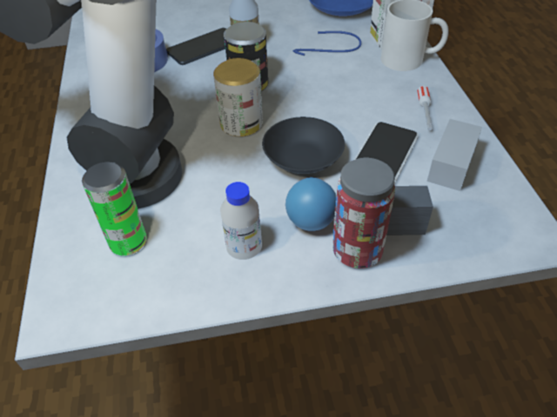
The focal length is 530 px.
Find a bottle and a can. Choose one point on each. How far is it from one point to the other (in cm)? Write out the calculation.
Bottle: pixel (241, 221), depth ≈ 66.5 cm
Can: pixel (115, 208), depth ≈ 65.8 cm
Gap in the image plane ≈ 15.7 cm
Depth gap = 66.5 - 65.8 = 0.7 cm
Total distance = √(gap in the image plane² + depth gap²) = √(15.7² + 0.7²) = 15.7 cm
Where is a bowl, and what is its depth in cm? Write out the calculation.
Location: (303, 144)
Edge pixels: (262, 145), (345, 145)
Size in the image = 345 - 262 = 83 px
Physical size ≈ 13.0 cm
Depth = focal length · physical size / size in the image = 530 · 13.0 / 83 = 83.0 cm
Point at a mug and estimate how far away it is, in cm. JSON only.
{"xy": [408, 35], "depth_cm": 96.2}
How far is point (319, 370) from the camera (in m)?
1.578
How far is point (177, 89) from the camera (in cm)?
99.7
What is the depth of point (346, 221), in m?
0.643
